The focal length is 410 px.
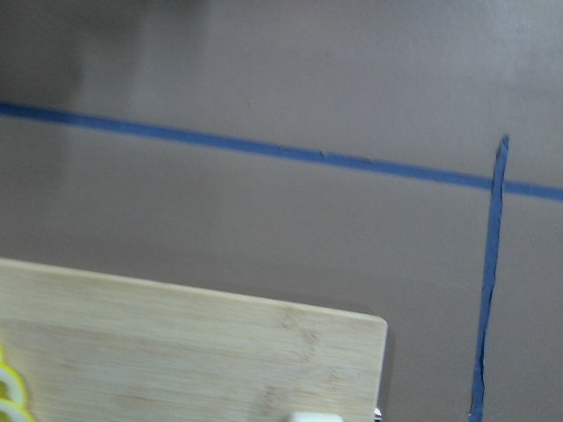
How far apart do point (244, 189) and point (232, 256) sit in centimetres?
4.9

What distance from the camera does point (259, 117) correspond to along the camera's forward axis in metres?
0.30

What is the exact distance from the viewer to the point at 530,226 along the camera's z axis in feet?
1.02

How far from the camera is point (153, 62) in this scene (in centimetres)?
30.5

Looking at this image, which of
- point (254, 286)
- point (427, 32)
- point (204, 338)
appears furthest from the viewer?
point (427, 32)

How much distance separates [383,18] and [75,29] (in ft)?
0.77

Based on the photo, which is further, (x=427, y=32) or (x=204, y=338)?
(x=427, y=32)

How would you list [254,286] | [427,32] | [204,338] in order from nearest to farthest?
1. [204,338]
2. [254,286]
3. [427,32]

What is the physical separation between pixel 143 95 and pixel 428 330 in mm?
270

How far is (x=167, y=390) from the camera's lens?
267 millimetres

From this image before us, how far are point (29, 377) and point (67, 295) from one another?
56 mm

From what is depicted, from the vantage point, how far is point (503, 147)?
315 millimetres

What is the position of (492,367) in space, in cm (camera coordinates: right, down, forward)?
(15.3, 11.2, 29.7)

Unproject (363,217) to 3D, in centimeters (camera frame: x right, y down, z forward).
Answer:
(6.0, 0.3, 30.2)

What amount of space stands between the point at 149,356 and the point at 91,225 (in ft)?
0.33

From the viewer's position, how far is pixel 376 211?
0.996ft

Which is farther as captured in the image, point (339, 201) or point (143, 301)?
point (339, 201)

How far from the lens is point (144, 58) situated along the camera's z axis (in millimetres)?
305

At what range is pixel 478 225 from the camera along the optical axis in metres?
0.31

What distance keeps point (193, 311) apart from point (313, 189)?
0.396 feet

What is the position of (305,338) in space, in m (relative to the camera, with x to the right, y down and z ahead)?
(0.016, 0.084, 0.275)

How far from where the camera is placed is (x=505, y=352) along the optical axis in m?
0.30
